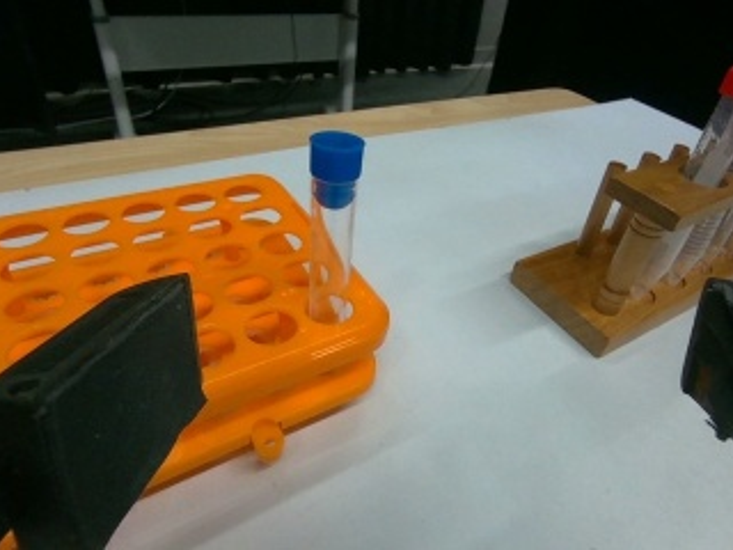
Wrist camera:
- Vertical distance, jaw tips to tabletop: 10.1 centimetres
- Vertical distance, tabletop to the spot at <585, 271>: 1.5 centimetres
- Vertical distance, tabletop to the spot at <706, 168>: 9.1 centimetres
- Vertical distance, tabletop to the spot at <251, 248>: 4.8 centimetres
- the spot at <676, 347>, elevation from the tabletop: 0.0 centimetres
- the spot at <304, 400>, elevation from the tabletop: 2.2 centimetres
